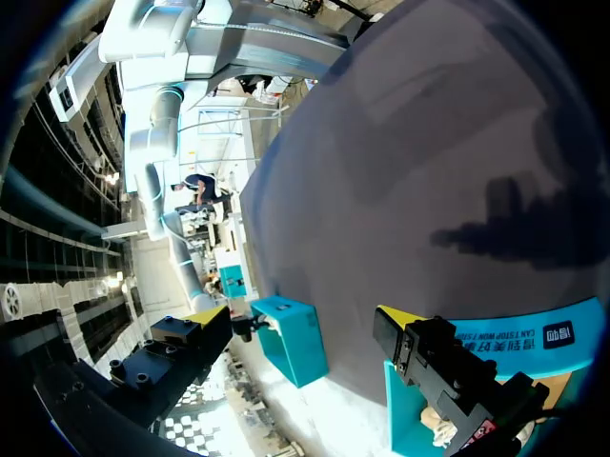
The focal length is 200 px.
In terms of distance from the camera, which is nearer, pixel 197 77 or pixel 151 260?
pixel 197 77

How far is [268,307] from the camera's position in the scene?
29.32 inches

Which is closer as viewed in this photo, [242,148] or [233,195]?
[242,148]

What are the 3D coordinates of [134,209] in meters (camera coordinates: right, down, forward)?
(-5.434, -0.743, 4.778)

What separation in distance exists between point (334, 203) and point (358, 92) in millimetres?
283

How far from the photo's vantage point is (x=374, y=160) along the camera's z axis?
374 millimetres

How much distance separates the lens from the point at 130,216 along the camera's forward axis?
471.3 cm

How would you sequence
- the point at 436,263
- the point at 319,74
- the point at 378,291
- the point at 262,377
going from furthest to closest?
1. the point at 262,377
2. the point at 319,74
3. the point at 378,291
4. the point at 436,263

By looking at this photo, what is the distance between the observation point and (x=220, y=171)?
14.792 feet

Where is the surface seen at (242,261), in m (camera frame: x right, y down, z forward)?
(-0.524, 0.244, 1.667)

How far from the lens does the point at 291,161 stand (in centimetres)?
65.2

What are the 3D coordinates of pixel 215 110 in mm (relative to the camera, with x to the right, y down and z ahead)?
(-1573, -2191, 2885)

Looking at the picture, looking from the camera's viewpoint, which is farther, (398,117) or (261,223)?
(261,223)

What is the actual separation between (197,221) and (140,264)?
328.5 cm

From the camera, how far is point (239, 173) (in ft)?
11.090

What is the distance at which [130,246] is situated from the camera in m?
4.856

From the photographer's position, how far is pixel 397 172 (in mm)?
332

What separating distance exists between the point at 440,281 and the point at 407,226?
119mm

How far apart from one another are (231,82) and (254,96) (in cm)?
65.6

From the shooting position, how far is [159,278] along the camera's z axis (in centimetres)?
529.8

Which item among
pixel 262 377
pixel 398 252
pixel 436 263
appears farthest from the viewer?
pixel 262 377

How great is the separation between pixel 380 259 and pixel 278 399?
6.285 metres

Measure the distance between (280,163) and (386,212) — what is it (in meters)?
0.476
